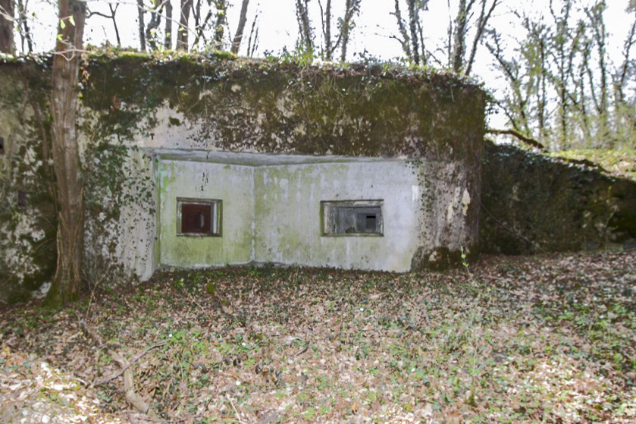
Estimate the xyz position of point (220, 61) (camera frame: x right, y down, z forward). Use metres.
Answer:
(-1.50, -2.31, 7.09)

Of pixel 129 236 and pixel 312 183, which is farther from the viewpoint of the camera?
pixel 312 183

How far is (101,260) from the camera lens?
21.6ft

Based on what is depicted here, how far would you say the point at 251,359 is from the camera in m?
5.05

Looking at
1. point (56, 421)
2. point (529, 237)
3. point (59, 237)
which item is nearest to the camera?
point (56, 421)

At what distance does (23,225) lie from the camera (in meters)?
6.24

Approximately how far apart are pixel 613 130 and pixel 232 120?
10398 mm

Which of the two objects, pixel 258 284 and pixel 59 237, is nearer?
pixel 59 237

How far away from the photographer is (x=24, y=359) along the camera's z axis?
476cm

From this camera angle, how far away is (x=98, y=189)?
6.52 m

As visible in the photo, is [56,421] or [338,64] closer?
[56,421]

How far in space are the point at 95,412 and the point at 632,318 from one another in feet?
19.0

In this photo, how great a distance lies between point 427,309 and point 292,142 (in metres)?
3.17

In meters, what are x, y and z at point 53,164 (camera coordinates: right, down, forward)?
(-3.65, -0.65, 6.37)

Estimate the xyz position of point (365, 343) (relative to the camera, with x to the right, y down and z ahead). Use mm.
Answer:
(537, 1490, 5371)

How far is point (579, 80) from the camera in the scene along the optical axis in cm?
1734

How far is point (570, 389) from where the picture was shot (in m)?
4.41

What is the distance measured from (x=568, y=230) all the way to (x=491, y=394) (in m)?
5.45

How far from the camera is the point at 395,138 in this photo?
7.56 metres

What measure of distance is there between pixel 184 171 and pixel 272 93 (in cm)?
197

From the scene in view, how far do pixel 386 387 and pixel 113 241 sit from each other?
4311mm

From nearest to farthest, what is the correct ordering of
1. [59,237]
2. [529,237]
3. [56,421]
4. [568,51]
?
[56,421], [59,237], [529,237], [568,51]

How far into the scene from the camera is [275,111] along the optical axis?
23.7 feet
